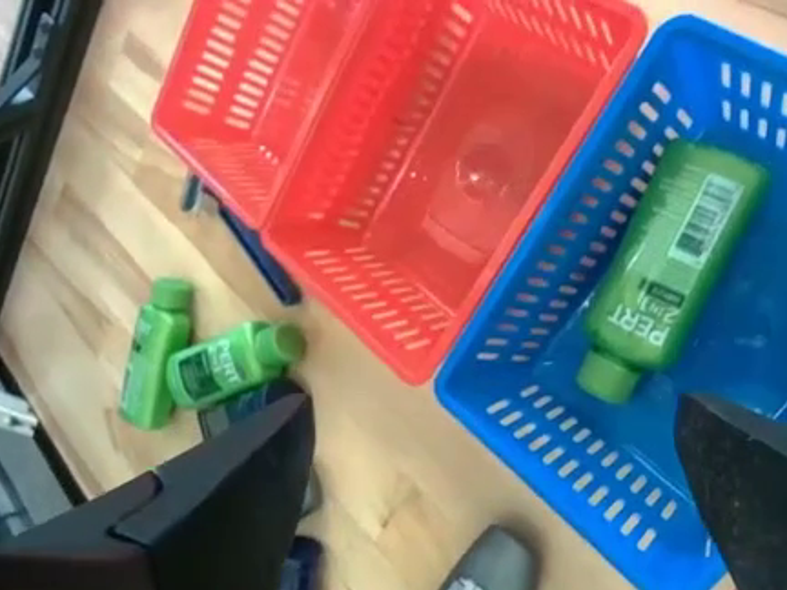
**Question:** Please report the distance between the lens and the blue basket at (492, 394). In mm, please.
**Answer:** 234 mm

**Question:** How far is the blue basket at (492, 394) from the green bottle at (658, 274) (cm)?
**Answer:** 7.7 cm

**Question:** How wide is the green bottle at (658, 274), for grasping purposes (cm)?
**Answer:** 3.4 cm

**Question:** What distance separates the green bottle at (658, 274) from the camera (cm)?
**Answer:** 21.0 cm

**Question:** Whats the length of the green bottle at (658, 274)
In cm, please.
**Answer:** 9.8 cm

